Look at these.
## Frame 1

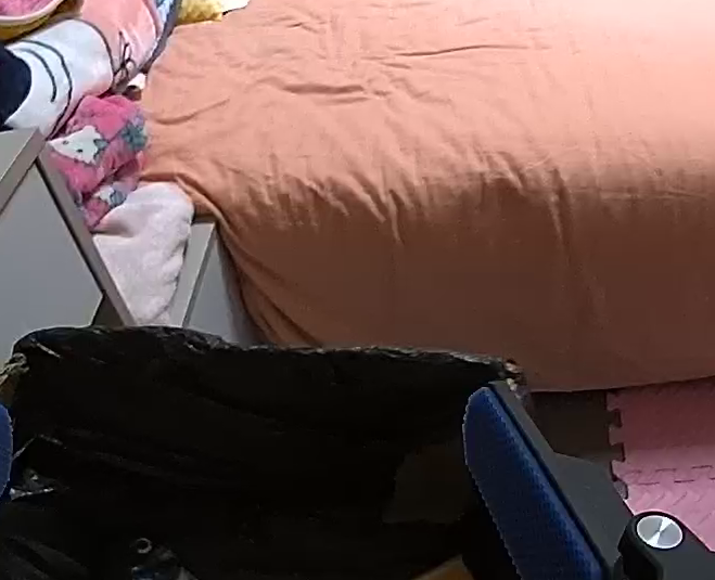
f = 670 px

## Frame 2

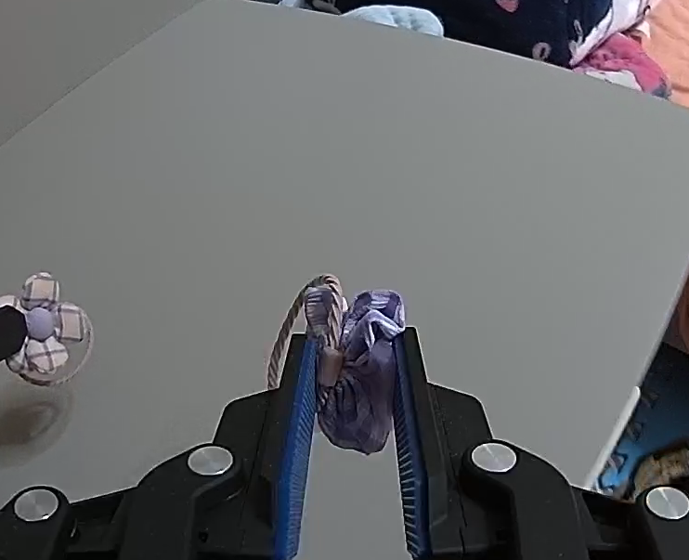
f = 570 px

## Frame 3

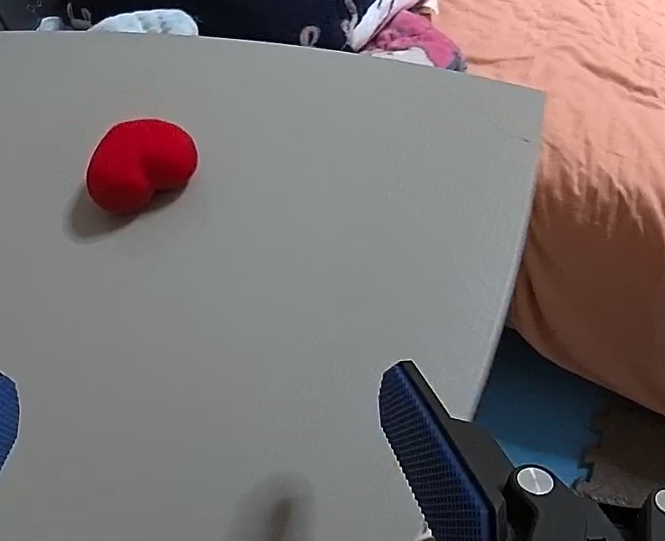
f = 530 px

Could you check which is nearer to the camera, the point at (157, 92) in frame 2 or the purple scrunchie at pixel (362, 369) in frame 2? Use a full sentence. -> Of the point at (157, 92) in frame 2 and the purple scrunchie at pixel (362, 369) in frame 2, nearest the camera position is the purple scrunchie at pixel (362, 369) in frame 2.
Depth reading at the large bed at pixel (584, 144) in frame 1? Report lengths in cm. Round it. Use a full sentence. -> The large bed at pixel (584, 144) in frame 1 sits 84cm from the camera.
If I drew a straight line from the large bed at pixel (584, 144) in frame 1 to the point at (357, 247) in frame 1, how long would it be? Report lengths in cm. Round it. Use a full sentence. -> The Euclidean distance from the large bed at pixel (584, 144) in frame 1 to the point at (357, 247) in frame 1 measures 33cm.
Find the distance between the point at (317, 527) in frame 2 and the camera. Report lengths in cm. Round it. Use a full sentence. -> The distance between the lens and the point at (317, 527) in frame 2 is 20cm.
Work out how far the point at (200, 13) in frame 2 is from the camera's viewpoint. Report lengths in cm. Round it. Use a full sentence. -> Measured from the camera, the point at (200, 13) in frame 2 is 50cm away.
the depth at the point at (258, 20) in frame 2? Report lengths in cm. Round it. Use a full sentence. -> Measured from the camera, the point at (258, 20) in frame 2 is 46cm away.
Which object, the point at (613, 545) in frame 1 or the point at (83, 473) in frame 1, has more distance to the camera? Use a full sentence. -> Of the point at (613, 545) in frame 1 and the point at (83, 473) in frame 1, the more remote from the camera is the point at (83, 473) in frame 1.
